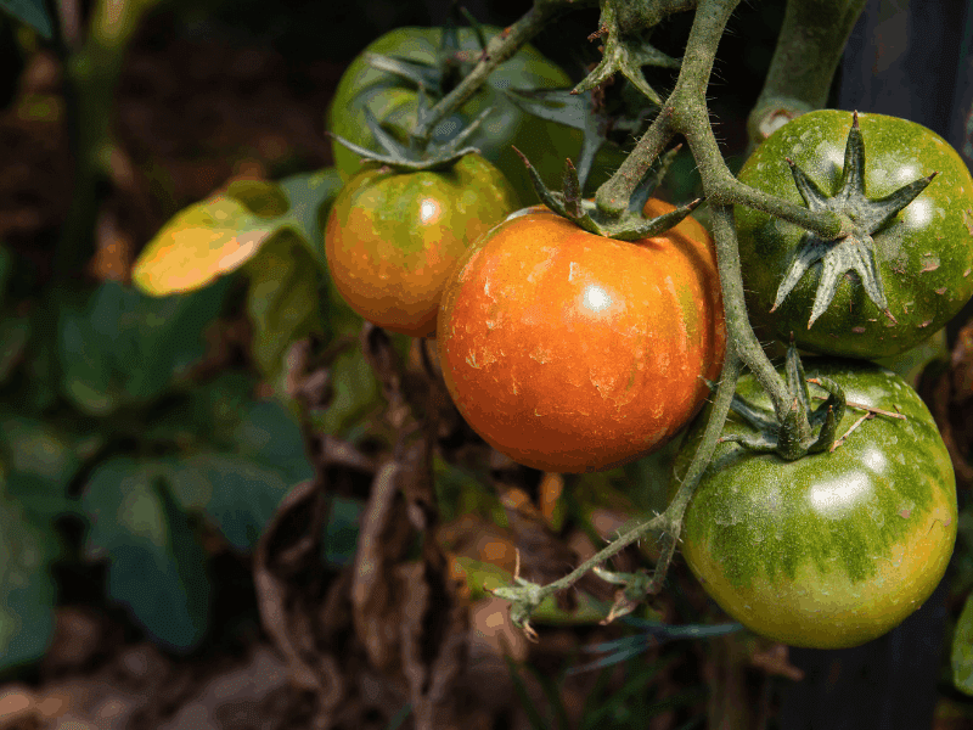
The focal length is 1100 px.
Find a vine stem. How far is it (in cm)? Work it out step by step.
Pixel: (671, 511)
Edge pixels: (535, 604), (742, 363)
Size in the image = sqrt((742 - 535)^2 + (604 - 363)^2) = 318 px
True size: about 6.6 cm
Distance = focal length * true size / size in the image = 1100 * 6.6 / 318 = 22.8 cm
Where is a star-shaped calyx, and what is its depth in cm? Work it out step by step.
Pixel: (850, 243)
Edge pixels: (809, 326), (855, 112)
Size in the image = sqrt((855 - 809)^2 + (326 - 112)^2) = 219 px
True size: about 4.4 cm
Distance = focal length * true size / size in the image = 1100 * 4.4 / 219 = 22.1 cm
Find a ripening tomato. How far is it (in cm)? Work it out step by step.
Pixel: (826, 518)
Edge pixels: (714, 599), (940, 438)
Size in the image = sqrt((940 - 714)^2 + (599 - 438)^2) = 277 px
True size: about 5.8 cm
Distance = focal length * true size / size in the image = 1100 * 5.8 / 277 = 23.0 cm
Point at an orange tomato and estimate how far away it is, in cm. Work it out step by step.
Pixel: (580, 338)
Edge pixels: (442, 363), (721, 314)
Size in the image = sqrt((721 - 442)^2 + (363 - 314)^2) = 283 px
True size: about 6.0 cm
Distance = focal length * true size / size in the image = 1100 * 6.0 / 283 = 23.3 cm
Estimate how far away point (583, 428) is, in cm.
23.2
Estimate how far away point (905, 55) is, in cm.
31.1
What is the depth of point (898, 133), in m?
0.237
